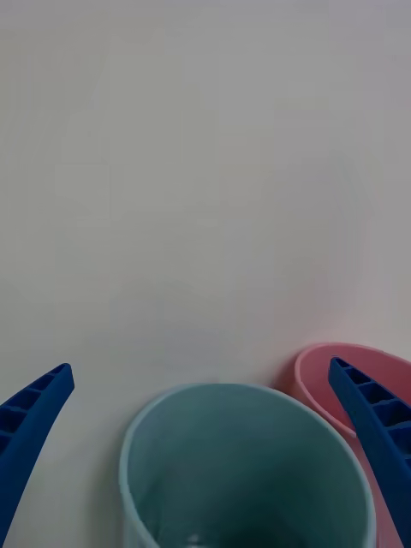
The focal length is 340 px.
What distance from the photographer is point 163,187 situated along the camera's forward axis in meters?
0.218

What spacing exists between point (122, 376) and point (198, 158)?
0.166 metres

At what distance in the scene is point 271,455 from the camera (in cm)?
28.4

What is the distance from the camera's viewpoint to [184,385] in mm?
286

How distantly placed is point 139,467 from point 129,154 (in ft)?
0.723

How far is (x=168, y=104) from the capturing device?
202 millimetres

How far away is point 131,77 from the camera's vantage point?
18.7 centimetres

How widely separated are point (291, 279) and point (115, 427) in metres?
0.200

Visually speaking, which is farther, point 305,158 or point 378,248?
point 378,248

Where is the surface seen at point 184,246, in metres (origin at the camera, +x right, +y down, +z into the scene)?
(-0.014, -0.021, 0.242)

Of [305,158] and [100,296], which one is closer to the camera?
[100,296]

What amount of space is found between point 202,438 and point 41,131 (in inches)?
10.24

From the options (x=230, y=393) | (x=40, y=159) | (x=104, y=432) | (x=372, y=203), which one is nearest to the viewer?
(x=40, y=159)

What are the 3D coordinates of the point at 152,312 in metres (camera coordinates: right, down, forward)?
(-0.038, 0.027, 0.246)

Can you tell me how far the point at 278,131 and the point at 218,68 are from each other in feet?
0.219

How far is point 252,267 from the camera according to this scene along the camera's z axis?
287 millimetres

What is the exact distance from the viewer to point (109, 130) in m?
0.188

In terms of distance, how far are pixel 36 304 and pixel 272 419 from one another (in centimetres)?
20.9

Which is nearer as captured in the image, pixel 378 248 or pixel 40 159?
pixel 40 159

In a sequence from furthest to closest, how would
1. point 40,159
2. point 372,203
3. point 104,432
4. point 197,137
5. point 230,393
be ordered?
1. point 372,203
2. point 230,393
3. point 104,432
4. point 197,137
5. point 40,159

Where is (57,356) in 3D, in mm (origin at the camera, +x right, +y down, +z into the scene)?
(-95, 52, 217)

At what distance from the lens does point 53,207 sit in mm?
186

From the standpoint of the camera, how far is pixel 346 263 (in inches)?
14.26
